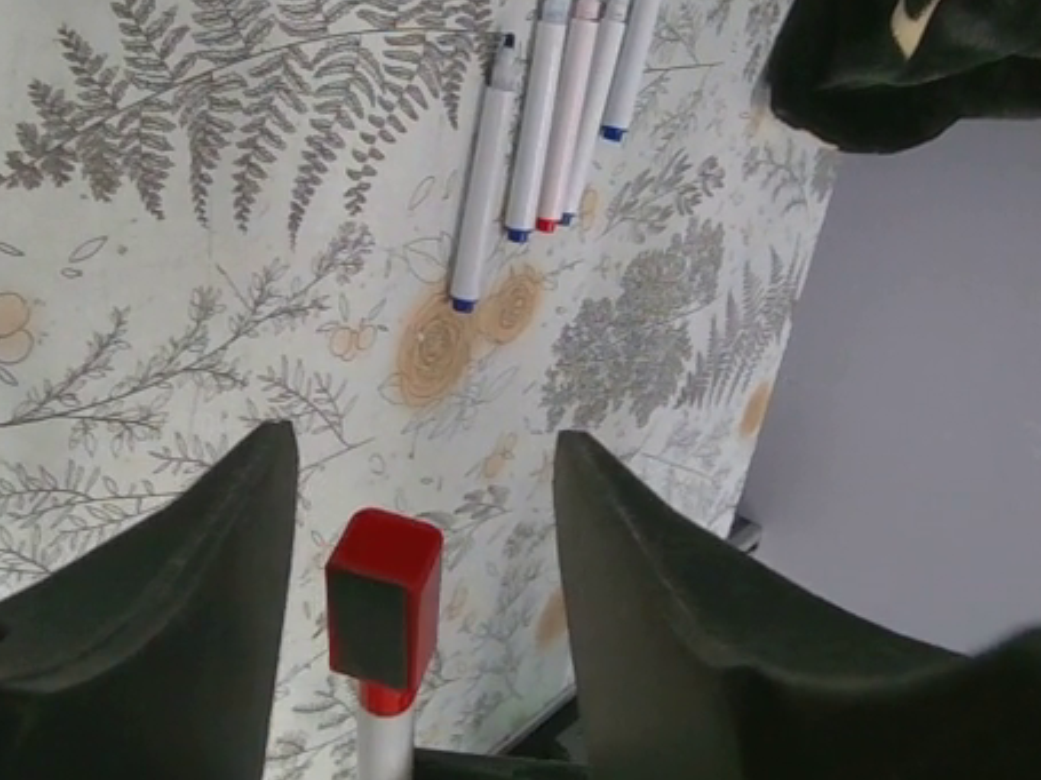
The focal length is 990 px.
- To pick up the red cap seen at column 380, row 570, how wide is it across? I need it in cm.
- It measures about 1.5 centimeters.
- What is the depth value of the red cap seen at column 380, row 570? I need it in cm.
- Approximately 12.8 centimeters.
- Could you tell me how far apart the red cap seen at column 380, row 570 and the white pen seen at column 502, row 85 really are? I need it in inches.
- roughly 7.8 inches
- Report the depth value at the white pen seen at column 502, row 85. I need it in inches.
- About 11.7 inches.
